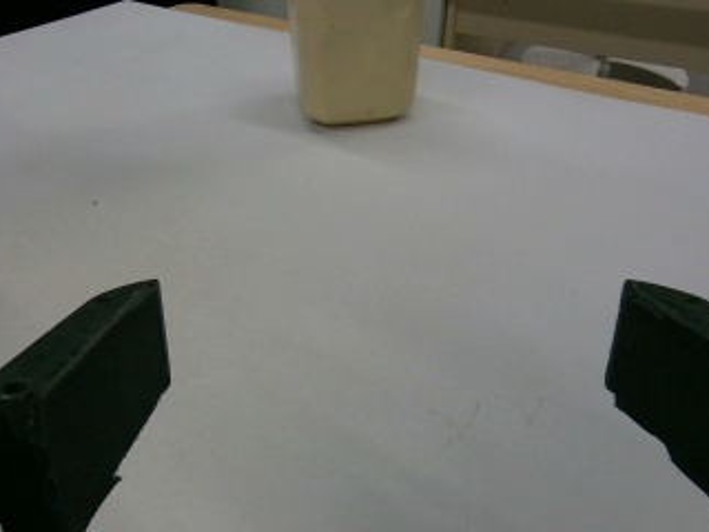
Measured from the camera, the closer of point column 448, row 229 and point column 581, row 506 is point column 581, row 506.
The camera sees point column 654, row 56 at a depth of 122.2 cm.
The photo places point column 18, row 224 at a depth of 26.3 cm.
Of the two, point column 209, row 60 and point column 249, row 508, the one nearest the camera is point column 249, row 508.
